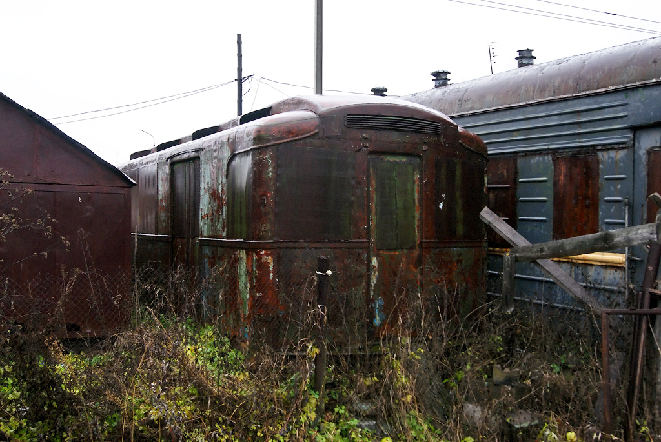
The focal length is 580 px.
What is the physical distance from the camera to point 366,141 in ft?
21.0

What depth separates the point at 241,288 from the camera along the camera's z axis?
19.8ft

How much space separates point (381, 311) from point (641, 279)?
2.73 m

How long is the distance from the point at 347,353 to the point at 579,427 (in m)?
2.16

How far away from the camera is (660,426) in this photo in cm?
440

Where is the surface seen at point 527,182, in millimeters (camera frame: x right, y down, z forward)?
(2570, -498, 7586)

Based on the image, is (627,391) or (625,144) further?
(625,144)

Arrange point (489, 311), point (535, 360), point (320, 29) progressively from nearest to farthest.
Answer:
point (535, 360) < point (489, 311) < point (320, 29)

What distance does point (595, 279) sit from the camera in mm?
6629

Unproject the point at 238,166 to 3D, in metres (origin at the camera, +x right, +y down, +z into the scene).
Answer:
(-0.99, -0.59, 6.25)

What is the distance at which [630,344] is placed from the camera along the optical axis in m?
4.80

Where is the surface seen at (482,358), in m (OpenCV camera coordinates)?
(1.57, 1.42, 5.98)

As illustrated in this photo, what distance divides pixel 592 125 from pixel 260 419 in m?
5.04

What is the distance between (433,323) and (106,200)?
13.4ft

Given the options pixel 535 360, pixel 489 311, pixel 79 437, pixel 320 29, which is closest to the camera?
pixel 79 437

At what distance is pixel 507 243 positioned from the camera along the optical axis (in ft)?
25.3

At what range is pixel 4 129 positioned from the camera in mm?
6355

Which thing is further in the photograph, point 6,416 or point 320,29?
point 320,29

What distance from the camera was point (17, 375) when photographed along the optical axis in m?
4.29

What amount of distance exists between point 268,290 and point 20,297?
8.54ft

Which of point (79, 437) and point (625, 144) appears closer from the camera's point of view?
point (79, 437)

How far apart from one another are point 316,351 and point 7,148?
4266 mm

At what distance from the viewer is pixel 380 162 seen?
6.49 metres
